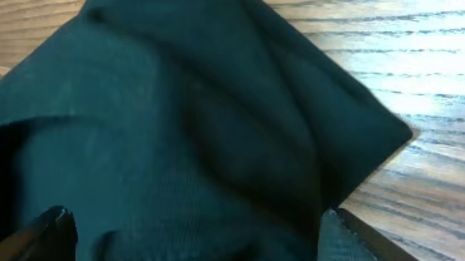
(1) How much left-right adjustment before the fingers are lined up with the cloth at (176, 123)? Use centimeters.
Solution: left 0.8 centimeters
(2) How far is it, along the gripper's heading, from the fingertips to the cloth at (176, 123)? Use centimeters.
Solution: 7.0 centimeters
